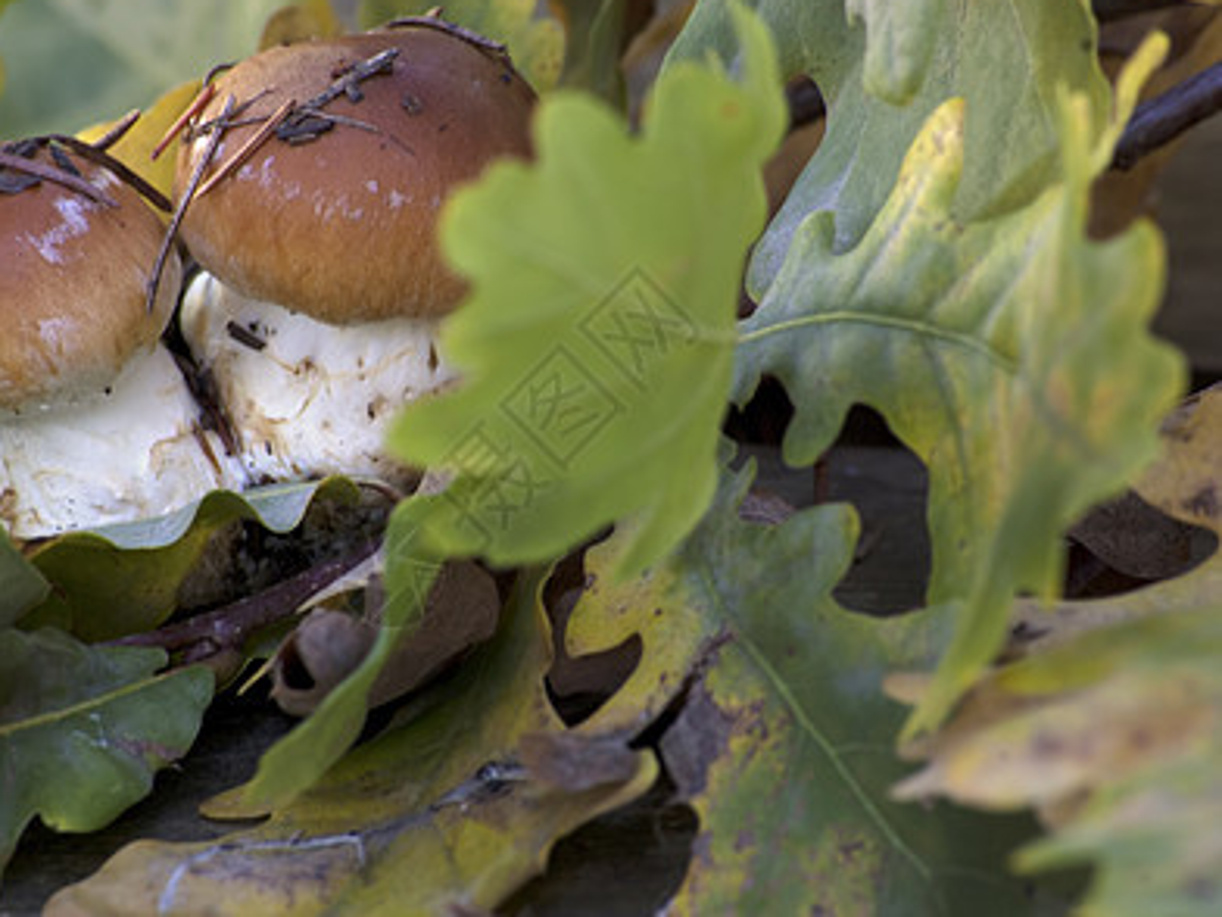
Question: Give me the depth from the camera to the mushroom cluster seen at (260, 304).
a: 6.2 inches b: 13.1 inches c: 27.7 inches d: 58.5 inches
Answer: b: 13.1 inches

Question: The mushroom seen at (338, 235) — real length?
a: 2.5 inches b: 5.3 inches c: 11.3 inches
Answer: a: 2.5 inches

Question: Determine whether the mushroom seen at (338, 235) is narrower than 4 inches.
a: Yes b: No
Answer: a: Yes

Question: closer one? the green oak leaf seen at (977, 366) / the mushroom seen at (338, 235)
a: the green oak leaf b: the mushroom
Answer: a: the green oak leaf

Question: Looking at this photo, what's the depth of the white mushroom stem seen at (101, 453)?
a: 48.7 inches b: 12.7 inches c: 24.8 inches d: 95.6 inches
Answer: b: 12.7 inches

